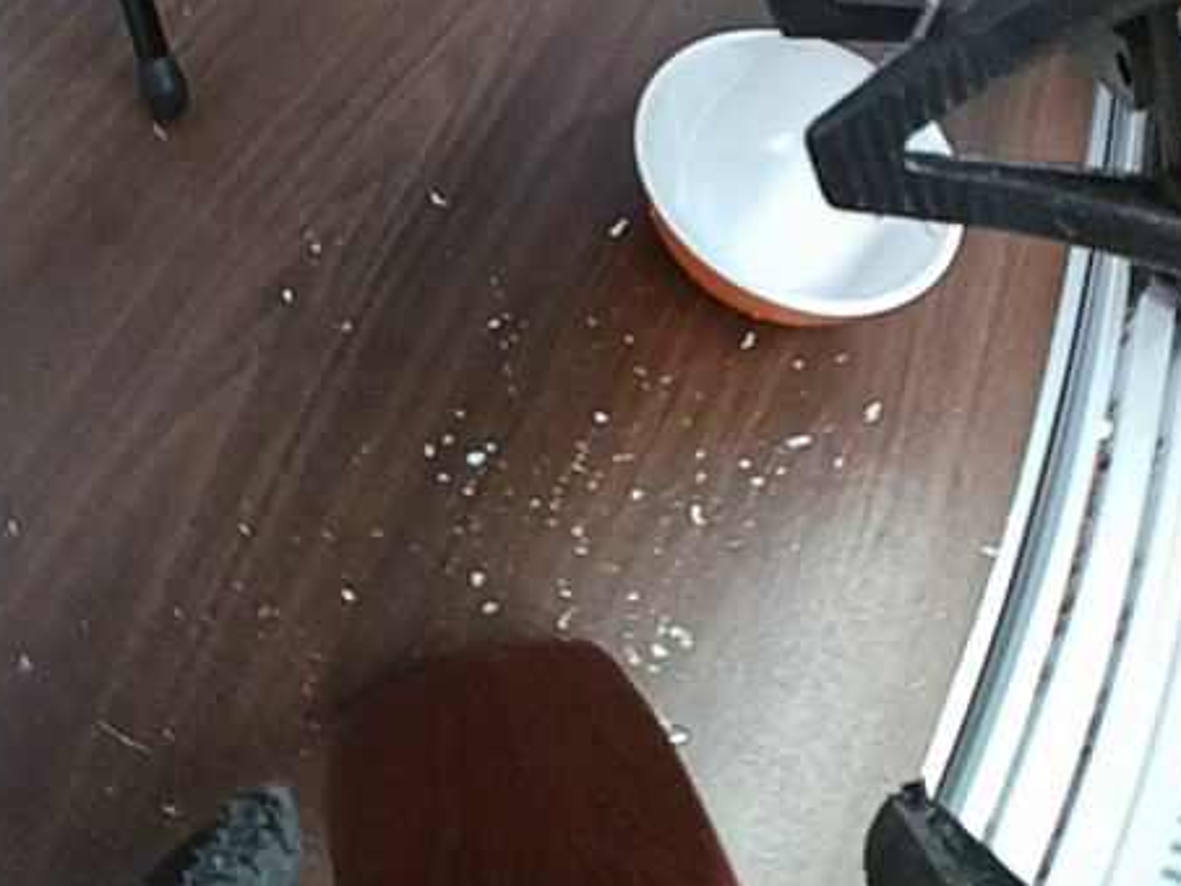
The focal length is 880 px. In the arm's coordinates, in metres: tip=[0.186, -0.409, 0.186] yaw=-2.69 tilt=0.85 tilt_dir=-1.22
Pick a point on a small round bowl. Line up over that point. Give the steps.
Small round bowl: pixel (744, 214)
Where the gripper would land: (583, 844)
Error right in the picture ≈ 0.077 m
Error up in the picture ≈ 0.202 m
Picture right, in the arm's axes = (cos(yaw), sin(yaw)) = (cos(-2.69), sin(-2.69)) = (-0.900, -0.436)
Picture up, in the arm's axes = (-sin(yaw), cos(yaw)) = (0.436, -0.900)
Move = error right × picture right + error up × picture up = 0.077 × (-0.900, -0.436) + 0.202 × (0.436, -0.900) = (0.019, -0.215) m
Goal = tip + move = (0.186, -0.409) + (0.019, -0.215) = (0.205, -0.624) m
Length of the move = √(0.019² + (-0.215)²) = 0.216 m
Lined up already (within 0.02 m)? 0.216 ≥ 0.02, so no
